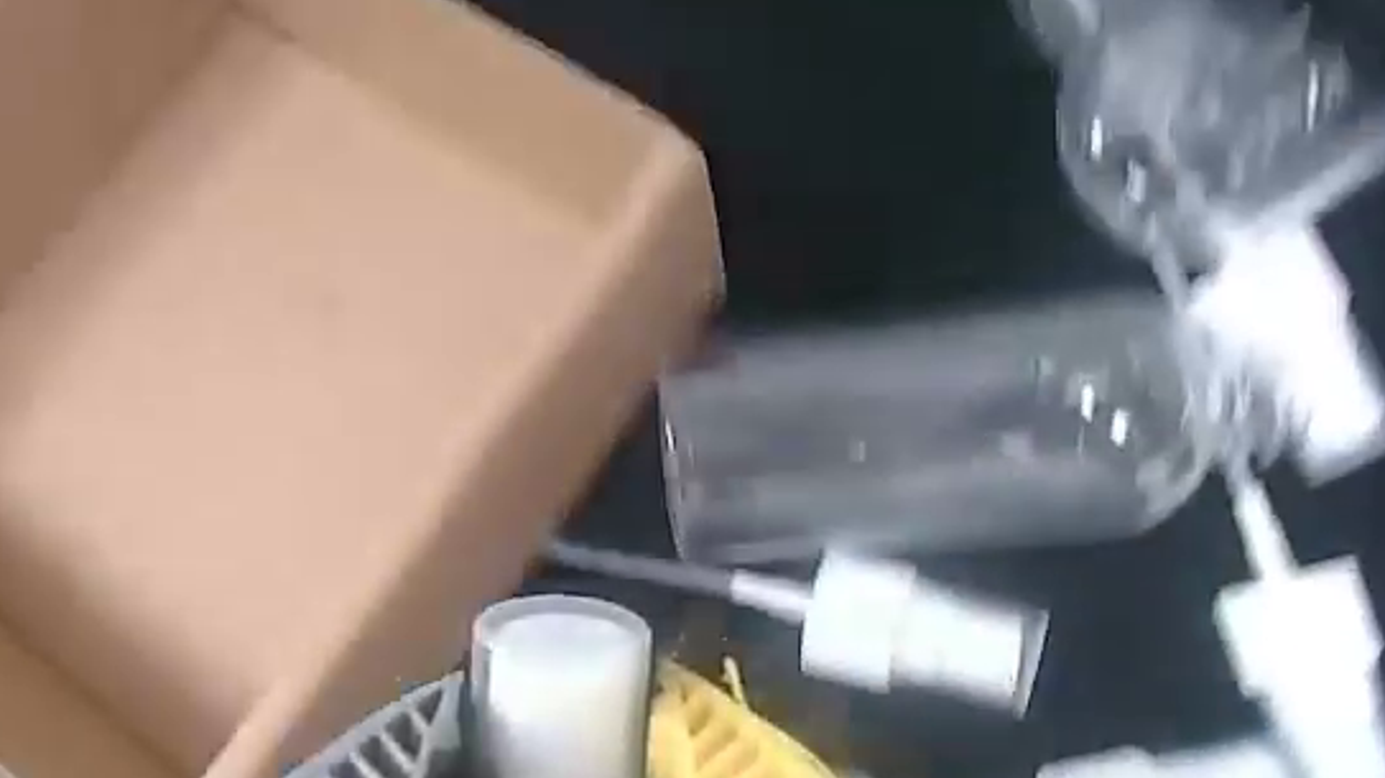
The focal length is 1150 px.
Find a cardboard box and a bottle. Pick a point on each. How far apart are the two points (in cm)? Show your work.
Cardboard box: at (263, 289), depth ≈ 29.8 cm
Bottle: at (1067, 419), depth ≈ 24.0 cm
Gap across the image ≈ 18.8 cm
Depth gap = 29.8 − 24.0 = 5.8 cm
Total distance = √(gap across the image² + depth gap²) = √(18.8² + 5.8²) = 19.7 cm
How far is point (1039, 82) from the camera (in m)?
0.26
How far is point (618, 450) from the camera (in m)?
0.26
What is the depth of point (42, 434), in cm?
29.9
